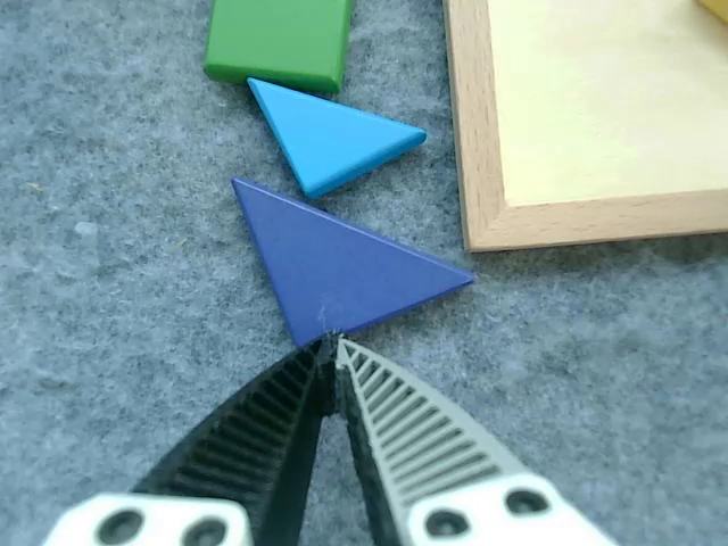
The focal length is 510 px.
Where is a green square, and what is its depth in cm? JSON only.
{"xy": [287, 42], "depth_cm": 12.9}
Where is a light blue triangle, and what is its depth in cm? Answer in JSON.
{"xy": [334, 142], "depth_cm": 12.7}
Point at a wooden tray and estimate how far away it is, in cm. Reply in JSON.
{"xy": [589, 105], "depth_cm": 13.0}
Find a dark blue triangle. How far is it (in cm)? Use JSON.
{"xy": [342, 278], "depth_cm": 12.4}
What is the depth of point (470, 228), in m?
0.12
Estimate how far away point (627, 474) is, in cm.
12.6
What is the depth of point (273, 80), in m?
0.13
